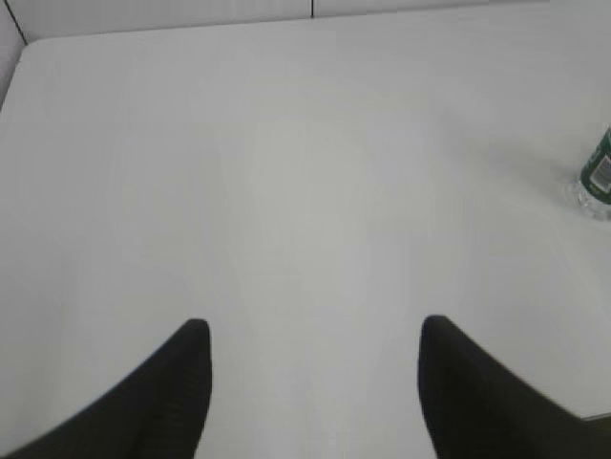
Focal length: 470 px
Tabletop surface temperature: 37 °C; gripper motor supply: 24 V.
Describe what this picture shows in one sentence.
Two dark, blurry gripper fingers reach over a mostly bare white tabletop, with part of a clear bottle with a green label at the right edge.

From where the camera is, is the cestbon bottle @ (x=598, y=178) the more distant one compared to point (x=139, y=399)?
yes

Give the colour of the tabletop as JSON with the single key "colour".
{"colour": "white"}

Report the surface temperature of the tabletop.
The tabletop's surface temperature is 37 °C.

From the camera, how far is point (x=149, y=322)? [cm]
around 39.0 cm

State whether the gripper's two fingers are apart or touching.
The gripper's two fingers are apart.

